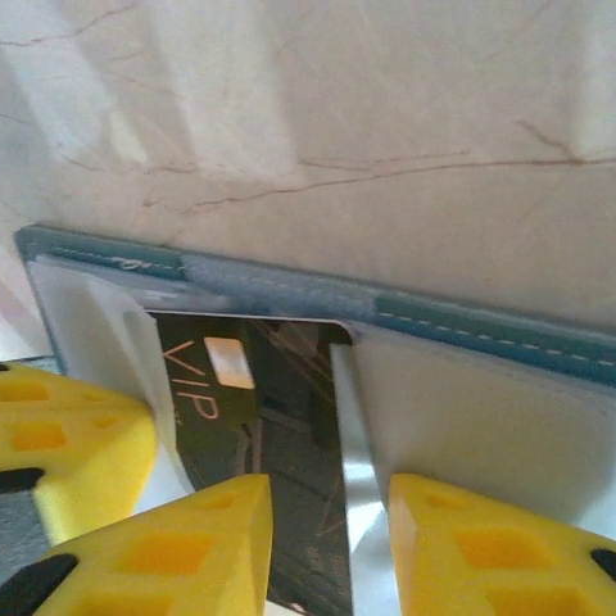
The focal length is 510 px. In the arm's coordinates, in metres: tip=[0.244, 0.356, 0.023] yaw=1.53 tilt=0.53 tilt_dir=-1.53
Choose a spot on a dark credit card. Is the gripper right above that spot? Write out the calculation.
Dark credit card: at (271, 399)
Spot straight below the gripper: (344, 479)
Error right in the image ≈ -0.016 m
Error up in the image ≈ 0.013 m
Image right, in the arm's axes = (cos(yaw), sin(yaw)) = (cos(1.53), sin(1.53)) = (0.041, 0.999)
Image up, in the arm's axes = (-sin(yaw), cos(yaw)) = (-0.999, 0.041)
Move = error right * image right + error up * image up = -0.016 * (0.041, 0.999) + 0.013 * (-0.999, 0.041) = (-0.014, -0.015) m
Target = tip + move = (0.244, 0.356) + (-0.014, -0.015) = (0.230, 0.341) m
Length of the move = sqrt((-0.014)^2 + (-0.015)^2) = 0.021 m
Lined up (within 0.02 m)? 0.021 >= 0.02, so no
